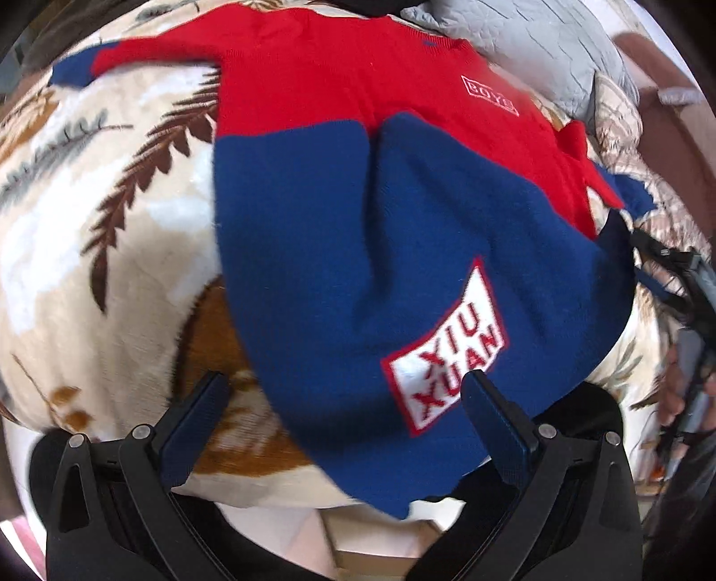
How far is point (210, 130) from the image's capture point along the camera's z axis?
0.130 m

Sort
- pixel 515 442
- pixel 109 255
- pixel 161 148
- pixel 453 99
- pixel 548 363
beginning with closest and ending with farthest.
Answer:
pixel 515 442
pixel 109 255
pixel 161 148
pixel 548 363
pixel 453 99

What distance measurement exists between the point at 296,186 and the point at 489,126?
0.216 m

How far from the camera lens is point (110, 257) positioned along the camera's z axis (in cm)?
9.7

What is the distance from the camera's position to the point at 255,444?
0.105 m

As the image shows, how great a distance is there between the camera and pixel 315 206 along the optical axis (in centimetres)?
11.8

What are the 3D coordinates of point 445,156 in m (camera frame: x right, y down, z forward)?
(0.050, -0.067, 0.117)

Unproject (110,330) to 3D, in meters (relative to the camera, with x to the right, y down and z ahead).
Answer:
(-0.107, 0.018, 0.091)

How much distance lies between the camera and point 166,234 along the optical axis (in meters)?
0.108

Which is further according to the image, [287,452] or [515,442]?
[287,452]

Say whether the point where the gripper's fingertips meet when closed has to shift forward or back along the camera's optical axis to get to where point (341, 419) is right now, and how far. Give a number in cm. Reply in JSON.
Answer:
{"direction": "back", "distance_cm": 2.7}

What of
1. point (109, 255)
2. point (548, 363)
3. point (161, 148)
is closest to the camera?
point (109, 255)

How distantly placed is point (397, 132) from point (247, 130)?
8.1cm

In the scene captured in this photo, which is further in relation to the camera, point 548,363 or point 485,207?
point 548,363

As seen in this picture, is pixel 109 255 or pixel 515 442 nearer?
pixel 515 442

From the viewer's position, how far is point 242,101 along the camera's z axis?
0.131 meters

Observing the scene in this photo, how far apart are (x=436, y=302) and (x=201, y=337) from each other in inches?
4.11

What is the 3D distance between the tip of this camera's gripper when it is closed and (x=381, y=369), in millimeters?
27

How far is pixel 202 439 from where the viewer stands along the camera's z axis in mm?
80

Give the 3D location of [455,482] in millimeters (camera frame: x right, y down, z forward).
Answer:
(63, 108, 119)

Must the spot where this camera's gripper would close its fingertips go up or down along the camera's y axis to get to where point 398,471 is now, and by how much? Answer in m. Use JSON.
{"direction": "down", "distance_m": 0.051}

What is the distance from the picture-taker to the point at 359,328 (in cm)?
11.0

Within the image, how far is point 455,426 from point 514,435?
58mm

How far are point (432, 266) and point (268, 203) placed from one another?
0.079 metres

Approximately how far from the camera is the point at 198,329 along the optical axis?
4.11 inches

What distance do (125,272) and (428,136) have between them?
16.5 centimetres

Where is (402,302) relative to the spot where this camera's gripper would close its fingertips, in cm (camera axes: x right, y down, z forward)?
(2.5, -3.0, -1.5)
